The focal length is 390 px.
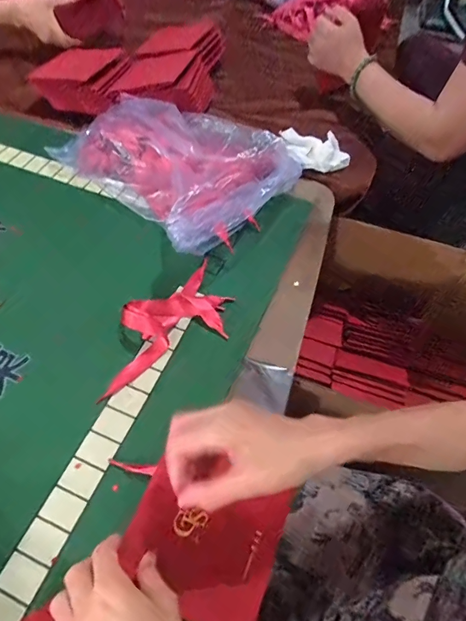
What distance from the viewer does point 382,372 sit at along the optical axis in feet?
2.525

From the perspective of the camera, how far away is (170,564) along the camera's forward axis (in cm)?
36.1

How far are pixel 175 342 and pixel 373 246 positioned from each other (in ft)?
1.525

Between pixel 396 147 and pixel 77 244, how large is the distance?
1.970 ft

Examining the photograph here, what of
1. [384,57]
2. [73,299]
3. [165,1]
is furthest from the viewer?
[165,1]

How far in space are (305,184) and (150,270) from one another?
288 mm

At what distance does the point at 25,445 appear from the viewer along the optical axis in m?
0.526

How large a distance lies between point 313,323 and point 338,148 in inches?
13.02

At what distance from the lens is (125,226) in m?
0.564

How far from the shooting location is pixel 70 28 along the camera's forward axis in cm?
85.0

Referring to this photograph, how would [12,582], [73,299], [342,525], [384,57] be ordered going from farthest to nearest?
[384,57]
[73,299]
[342,525]
[12,582]

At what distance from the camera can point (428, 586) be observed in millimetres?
402

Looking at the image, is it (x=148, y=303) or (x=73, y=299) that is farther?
(x=73, y=299)

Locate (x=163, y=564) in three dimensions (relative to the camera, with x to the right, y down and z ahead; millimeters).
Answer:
(-65, 237, 359)

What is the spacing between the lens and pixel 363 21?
3.353 feet

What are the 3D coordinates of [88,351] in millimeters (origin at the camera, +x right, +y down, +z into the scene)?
(-216, 62, 578)

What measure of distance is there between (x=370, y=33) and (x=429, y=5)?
1.937ft

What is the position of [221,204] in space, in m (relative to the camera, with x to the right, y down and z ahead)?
(-0.015, -0.137, 0.500)

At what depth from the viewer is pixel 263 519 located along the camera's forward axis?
379 millimetres

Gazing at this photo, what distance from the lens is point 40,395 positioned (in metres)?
0.549

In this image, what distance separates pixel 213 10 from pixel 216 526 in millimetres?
1290

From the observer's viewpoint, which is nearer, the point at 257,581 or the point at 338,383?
the point at 257,581

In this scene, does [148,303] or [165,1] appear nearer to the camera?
[148,303]
